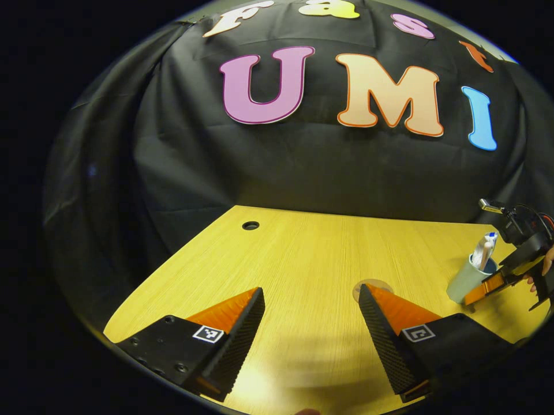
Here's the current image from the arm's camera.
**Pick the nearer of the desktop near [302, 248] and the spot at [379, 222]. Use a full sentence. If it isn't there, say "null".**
Of the desktop near [302, 248] and the spot at [379, 222], the shallower in depth is the desktop near [302, 248].

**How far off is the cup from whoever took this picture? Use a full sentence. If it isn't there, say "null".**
Seen from the camera, the cup lies at a depth of 181 millimetres.

